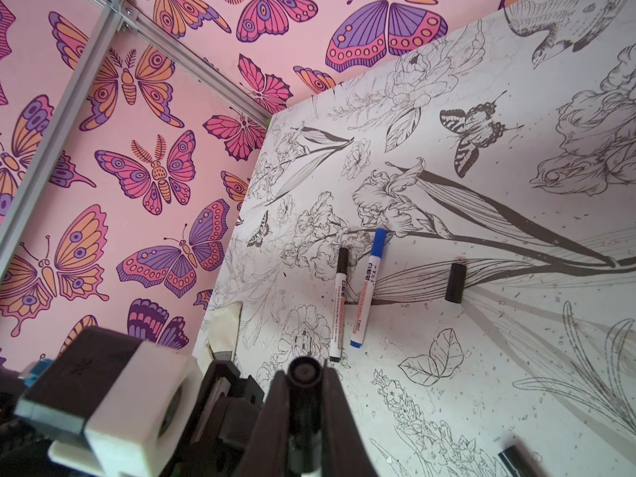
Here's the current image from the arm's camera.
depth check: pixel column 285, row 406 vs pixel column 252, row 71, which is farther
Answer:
Pixel column 252, row 71
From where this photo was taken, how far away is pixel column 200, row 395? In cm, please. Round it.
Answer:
16 cm
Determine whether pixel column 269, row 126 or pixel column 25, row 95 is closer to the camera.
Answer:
Pixel column 25, row 95
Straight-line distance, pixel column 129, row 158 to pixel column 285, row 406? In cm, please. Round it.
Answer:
68 cm
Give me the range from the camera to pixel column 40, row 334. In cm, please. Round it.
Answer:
51 cm
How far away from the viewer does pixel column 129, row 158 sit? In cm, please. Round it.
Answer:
58 cm
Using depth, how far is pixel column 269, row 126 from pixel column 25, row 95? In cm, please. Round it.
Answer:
48 cm
